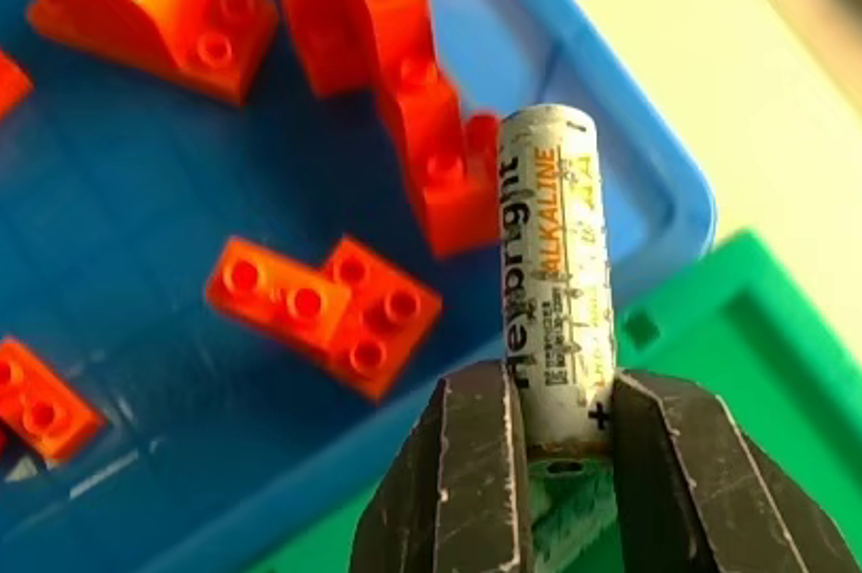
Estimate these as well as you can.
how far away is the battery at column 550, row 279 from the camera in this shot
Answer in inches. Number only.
5
